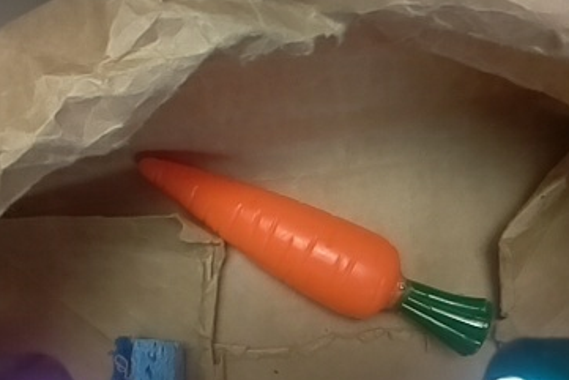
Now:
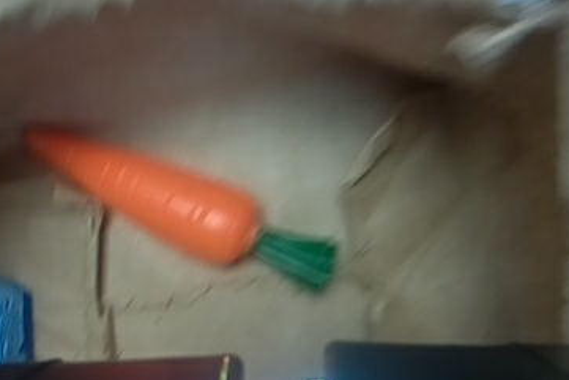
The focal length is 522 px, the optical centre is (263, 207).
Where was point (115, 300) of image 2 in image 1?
[230, 347]
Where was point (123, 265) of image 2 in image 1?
[238, 310]
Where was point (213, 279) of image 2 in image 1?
[338, 330]
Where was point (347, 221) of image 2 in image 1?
[492, 277]
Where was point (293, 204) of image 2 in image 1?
[430, 254]
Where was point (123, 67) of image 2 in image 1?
[262, 95]
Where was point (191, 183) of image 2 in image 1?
[330, 229]
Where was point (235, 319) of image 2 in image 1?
[359, 377]
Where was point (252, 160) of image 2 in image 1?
[388, 203]
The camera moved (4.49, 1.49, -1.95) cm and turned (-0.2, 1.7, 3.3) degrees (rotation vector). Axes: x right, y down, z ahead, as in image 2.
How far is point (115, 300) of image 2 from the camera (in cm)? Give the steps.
Same point in image 1: (230, 347)
Lens distortion: small
Corrected for the turn = (230, 347) rotated by (0.2, -1.7, -3.3) degrees = (223, 347)
Disparity in x = 223 - 115 = 108 px
Pixels from centre = 223 - 263 = -40 px
Depth = (focal length · move right - pixels from centre · move ahead) / disparity = (522 · 4.49 - (-40) · (-1.95)) / 108 = (2343.78 - 78) / 108 = 2265.78 / 108 = 21.0 cm
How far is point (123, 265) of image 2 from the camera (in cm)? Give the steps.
Same point in image 1: (238, 310)
Lens distortion: small
Corrected for the turn = (238, 310) rotated by (0.2, -1.7, -3.3) degrees = (228, 310)
Disparity in x = 228 - 123 = 105 px
Pixels from centre = 228 - 263 = -35 px
Depth = (focal length · move right - pixels from centre · move ahead) / disparity = (522 · 4.49 - (-35) · (-1.95)) / 105 = (2343.78 - 68.25) / 105 = 2275.53 / 105 = 21.7 cm
